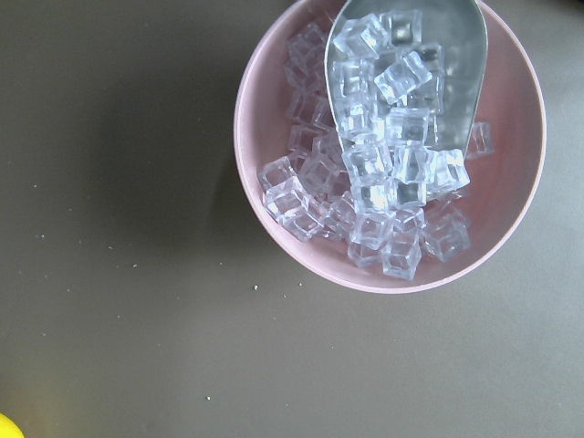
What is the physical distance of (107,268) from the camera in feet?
1.10

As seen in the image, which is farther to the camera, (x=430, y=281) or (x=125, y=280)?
(x=125, y=280)

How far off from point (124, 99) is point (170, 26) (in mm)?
69

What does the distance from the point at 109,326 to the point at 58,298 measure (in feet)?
0.14

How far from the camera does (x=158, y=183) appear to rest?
0.34 metres

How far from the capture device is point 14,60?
32.1cm

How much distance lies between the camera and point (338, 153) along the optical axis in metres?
0.29

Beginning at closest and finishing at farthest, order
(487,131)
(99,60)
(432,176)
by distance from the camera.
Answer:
1. (432,176)
2. (487,131)
3. (99,60)

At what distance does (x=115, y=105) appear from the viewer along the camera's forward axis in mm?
331

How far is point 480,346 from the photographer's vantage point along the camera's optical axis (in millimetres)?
377

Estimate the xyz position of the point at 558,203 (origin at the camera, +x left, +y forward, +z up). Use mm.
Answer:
(-240, 381, 12)

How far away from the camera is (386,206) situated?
0.908 feet

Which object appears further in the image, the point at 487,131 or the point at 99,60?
the point at 99,60

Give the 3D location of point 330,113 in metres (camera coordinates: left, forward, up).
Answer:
(-0.027, 0.305, 0.075)

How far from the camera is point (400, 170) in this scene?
0.27m

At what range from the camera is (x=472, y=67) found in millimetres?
266

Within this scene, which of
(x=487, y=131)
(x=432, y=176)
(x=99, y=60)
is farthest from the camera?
(x=99, y=60)

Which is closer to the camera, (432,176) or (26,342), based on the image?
(432,176)

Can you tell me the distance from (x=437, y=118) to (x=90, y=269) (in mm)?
283

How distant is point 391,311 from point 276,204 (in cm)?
15.6

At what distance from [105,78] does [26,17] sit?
0.07 meters

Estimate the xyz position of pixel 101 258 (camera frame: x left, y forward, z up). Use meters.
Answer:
(0.152, 0.335, -0.033)

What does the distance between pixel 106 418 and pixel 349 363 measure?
204 millimetres
